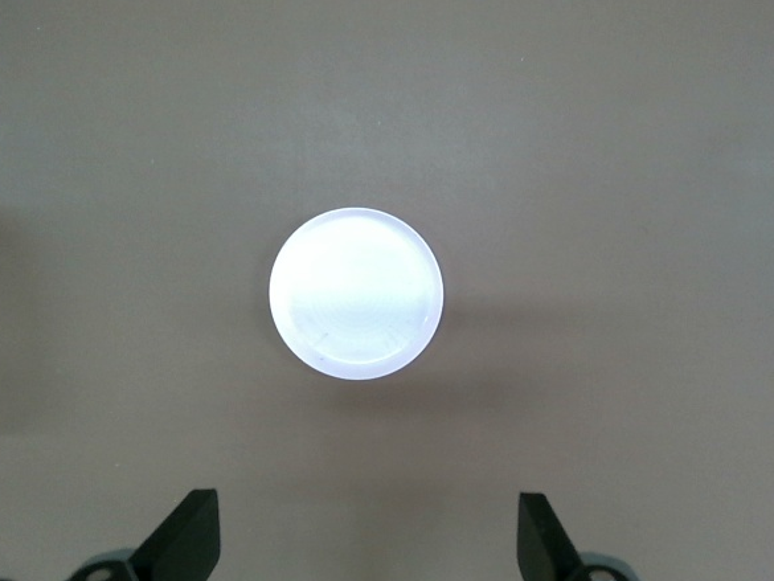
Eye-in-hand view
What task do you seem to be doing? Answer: Perhaps reaching for the round white object
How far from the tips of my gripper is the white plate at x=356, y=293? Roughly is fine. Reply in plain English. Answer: About 407 mm.
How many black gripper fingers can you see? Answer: Two
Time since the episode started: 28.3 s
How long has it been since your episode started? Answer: It has been 28.3 seconds since the episode started.
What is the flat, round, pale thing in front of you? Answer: A white disc, like a plate or lid
